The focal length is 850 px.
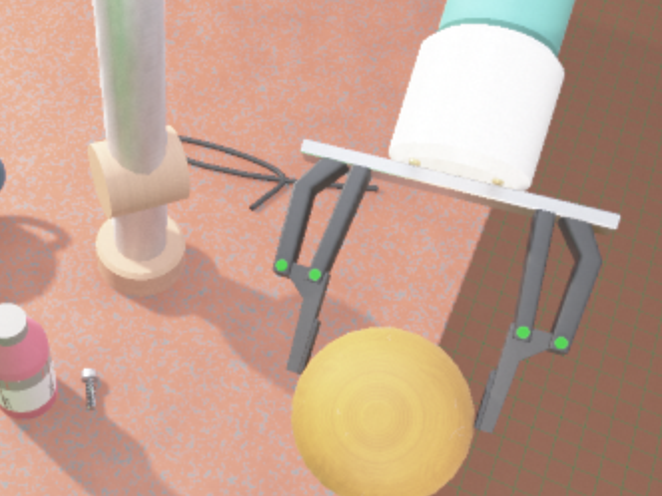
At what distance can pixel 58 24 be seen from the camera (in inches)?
38.23

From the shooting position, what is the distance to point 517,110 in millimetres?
355

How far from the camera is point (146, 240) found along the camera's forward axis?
2.406ft

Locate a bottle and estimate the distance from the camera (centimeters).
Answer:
(16, 363), 61.7 centimeters

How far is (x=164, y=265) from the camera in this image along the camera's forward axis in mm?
758

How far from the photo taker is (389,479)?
325 millimetres

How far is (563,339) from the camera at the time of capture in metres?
0.353

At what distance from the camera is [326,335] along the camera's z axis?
30.89 inches

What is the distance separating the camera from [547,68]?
362 millimetres
